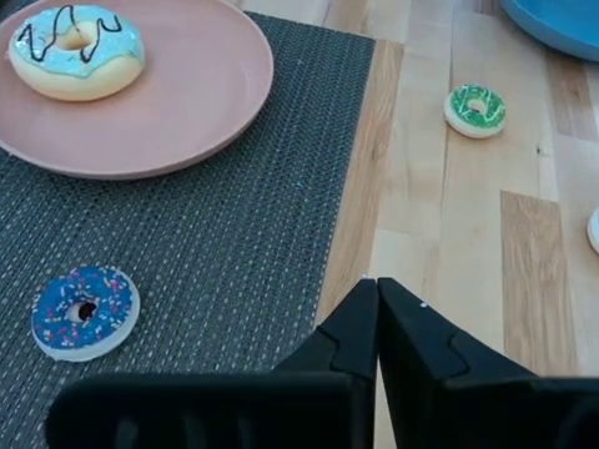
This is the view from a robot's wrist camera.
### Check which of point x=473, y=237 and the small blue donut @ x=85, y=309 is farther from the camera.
Point x=473, y=237

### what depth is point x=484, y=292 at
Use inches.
About 9.6 in

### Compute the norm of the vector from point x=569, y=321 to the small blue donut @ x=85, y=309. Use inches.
About 11.0 in

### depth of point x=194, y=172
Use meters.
About 0.283 m

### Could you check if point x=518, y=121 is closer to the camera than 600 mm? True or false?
True

